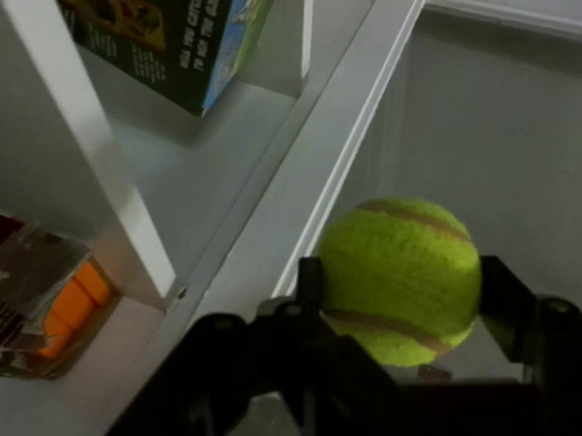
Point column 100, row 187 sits 9 inches from the camera.
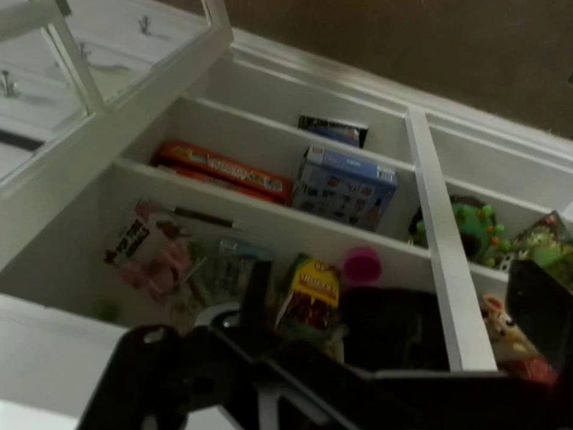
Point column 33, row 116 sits 23 inches from the camera.
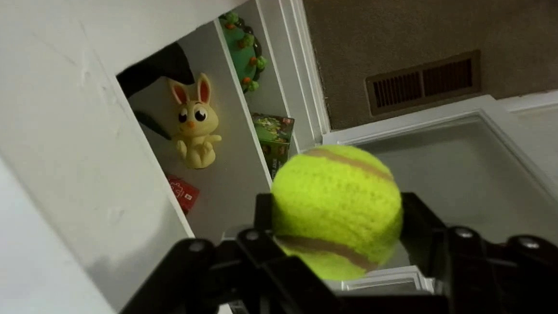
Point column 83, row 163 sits 5 inches from the camera.
